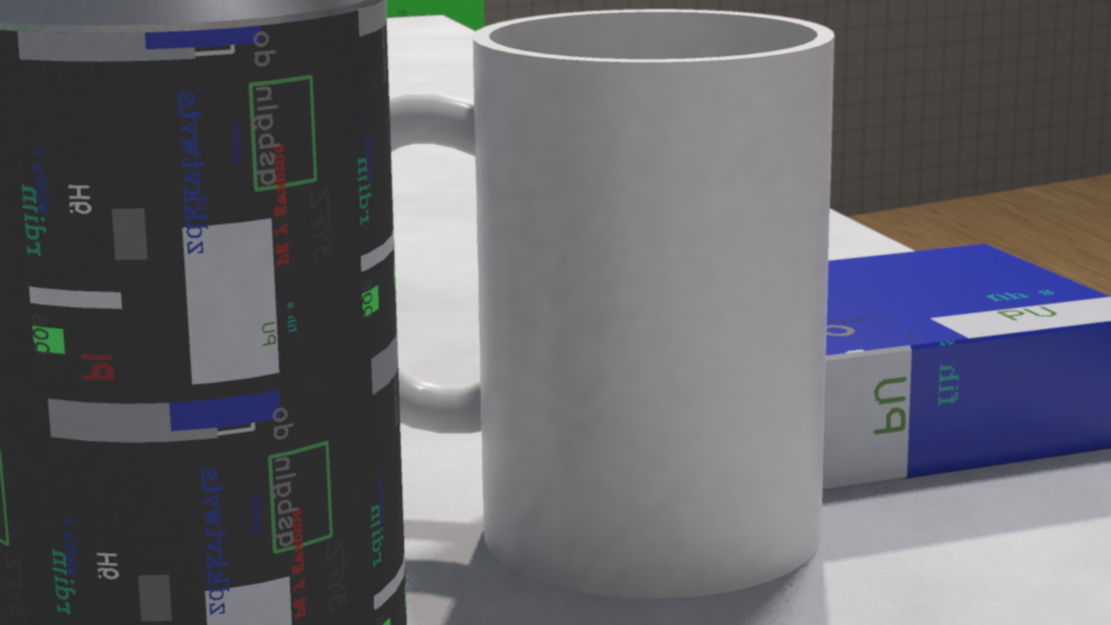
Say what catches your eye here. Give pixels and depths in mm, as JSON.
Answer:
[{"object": "box", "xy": [959, 365], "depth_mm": 435}]

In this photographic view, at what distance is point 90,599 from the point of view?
294 mm

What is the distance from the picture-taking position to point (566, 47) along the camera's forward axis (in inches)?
16.23

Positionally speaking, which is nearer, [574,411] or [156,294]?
[156,294]

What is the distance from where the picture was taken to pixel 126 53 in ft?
0.89

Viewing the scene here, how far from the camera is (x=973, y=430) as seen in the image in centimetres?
44.0

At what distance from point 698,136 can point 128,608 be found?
12.9 centimetres

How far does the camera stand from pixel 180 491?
0.945ft

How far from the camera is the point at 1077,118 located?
4767mm

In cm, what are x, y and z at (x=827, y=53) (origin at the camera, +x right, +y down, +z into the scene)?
(4.9, -4.7, 37.4)

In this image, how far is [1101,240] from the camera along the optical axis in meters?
4.25

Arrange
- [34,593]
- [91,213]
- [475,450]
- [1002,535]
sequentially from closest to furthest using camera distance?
[91,213] < [34,593] < [1002,535] < [475,450]

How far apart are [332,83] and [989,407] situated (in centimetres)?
20.5

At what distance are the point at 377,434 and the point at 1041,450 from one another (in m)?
0.19

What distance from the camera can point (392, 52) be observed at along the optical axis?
3.347 ft

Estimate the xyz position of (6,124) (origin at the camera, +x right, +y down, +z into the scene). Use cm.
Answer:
(-7.4, -2.5, 27.8)

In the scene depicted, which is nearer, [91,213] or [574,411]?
[91,213]

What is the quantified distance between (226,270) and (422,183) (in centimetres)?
44.7
